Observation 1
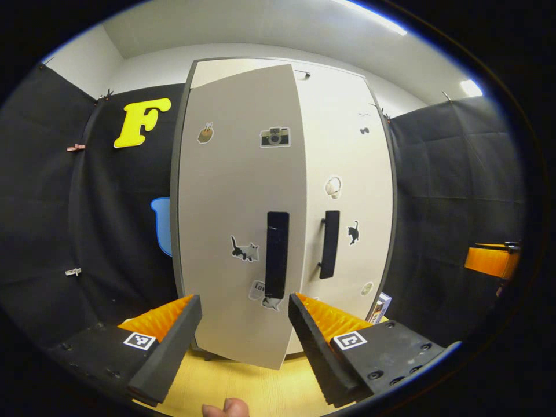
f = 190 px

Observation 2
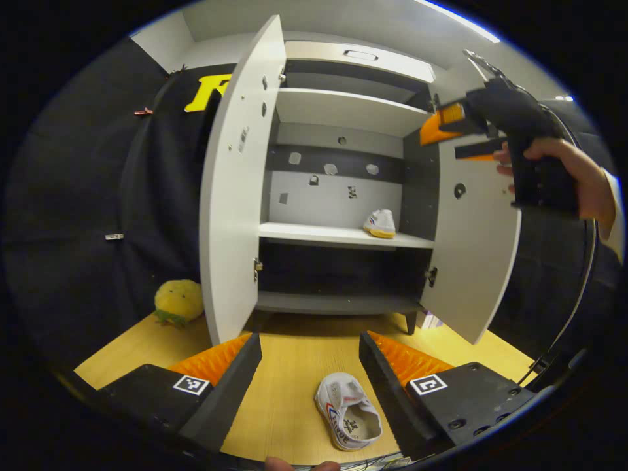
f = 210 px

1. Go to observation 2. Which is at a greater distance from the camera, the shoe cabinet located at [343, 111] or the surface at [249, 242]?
the shoe cabinet located at [343, 111]
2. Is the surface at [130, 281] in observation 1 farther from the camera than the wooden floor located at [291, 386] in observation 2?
yes
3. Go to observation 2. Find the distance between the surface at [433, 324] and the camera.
55.4 centimetres
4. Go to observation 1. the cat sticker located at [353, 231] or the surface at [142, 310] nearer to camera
the cat sticker located at [353, 231]
